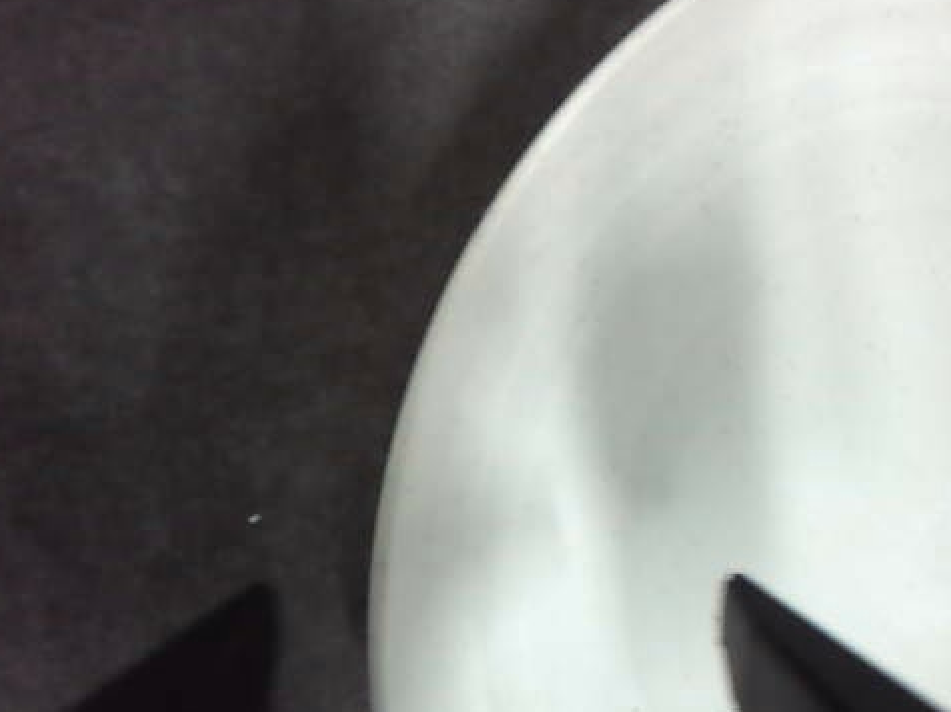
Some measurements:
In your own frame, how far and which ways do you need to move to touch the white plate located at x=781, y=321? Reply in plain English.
To bring the fingertips to the white plate located at x=781, y=321, the gripper must move 4.4 cm to the right, 3.0 cm up and 3.5 cm forward.
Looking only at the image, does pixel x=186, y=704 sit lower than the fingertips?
Yes.
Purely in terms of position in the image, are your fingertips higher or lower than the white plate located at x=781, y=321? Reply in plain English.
In the image, the fingertips appear lower than the white plate located at x=781, y=321.
